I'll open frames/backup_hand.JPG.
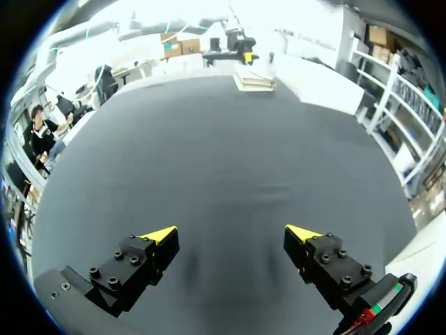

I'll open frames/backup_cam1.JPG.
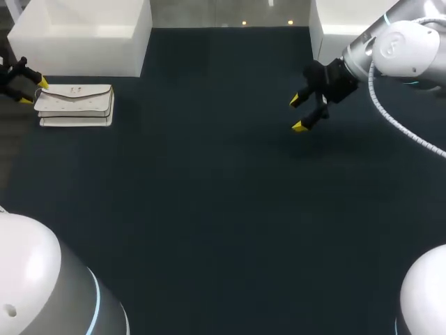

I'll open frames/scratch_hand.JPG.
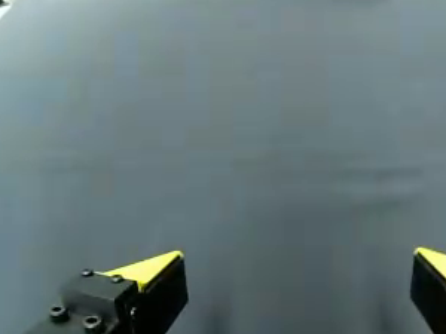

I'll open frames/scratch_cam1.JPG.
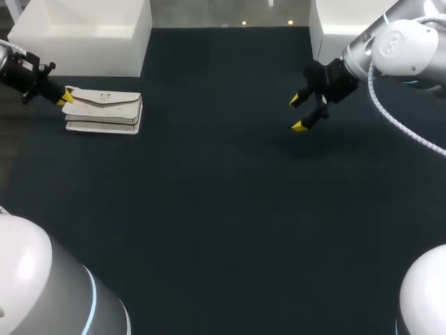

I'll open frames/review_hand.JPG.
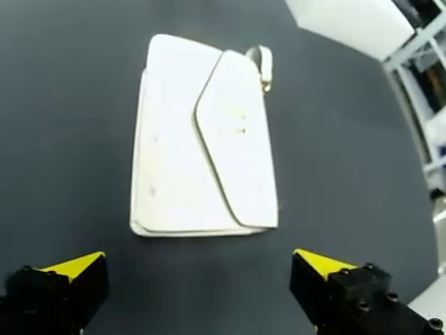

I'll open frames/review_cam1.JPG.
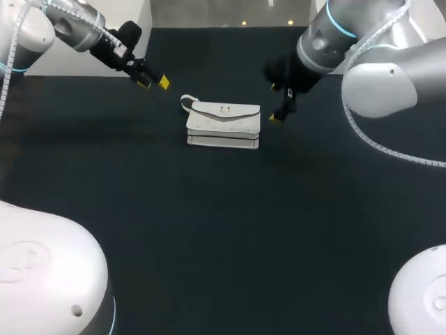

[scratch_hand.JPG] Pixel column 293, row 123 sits 252 mm from the camera.
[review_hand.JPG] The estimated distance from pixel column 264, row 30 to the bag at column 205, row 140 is 304 mm.
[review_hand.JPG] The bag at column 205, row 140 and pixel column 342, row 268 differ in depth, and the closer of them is pixel column 342, row 268.
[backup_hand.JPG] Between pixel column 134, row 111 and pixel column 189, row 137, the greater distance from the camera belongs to pixel column 134, row 111.
